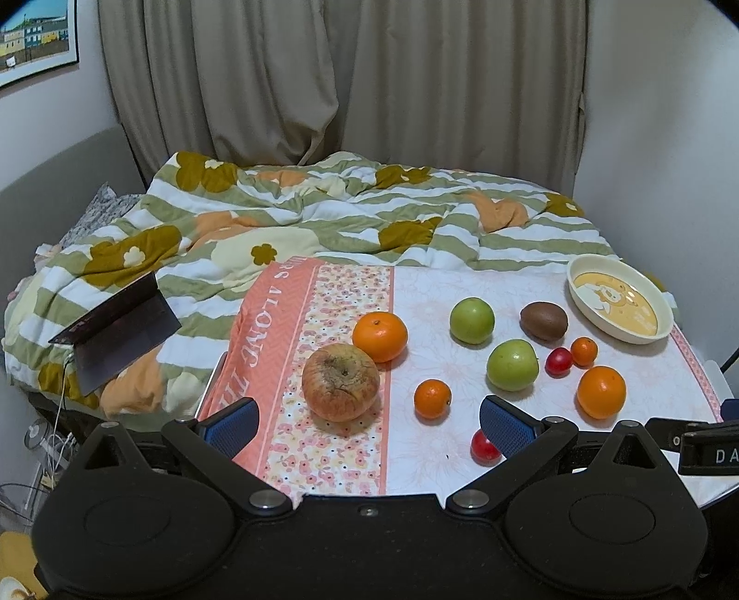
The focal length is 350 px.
From the lens, the point at (364, 282) is about 0.481 m away.
The scene depth at the point at (168, 94) is 1.094 m.
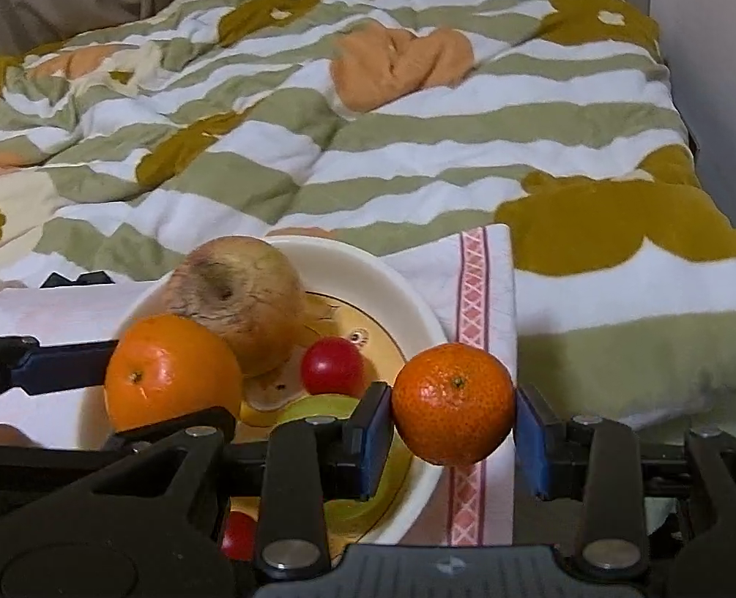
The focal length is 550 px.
From the lens, the point at (429, 55) is about 0.765 m away.
The scene depth at the point at (595, 348) is 0.387 m.
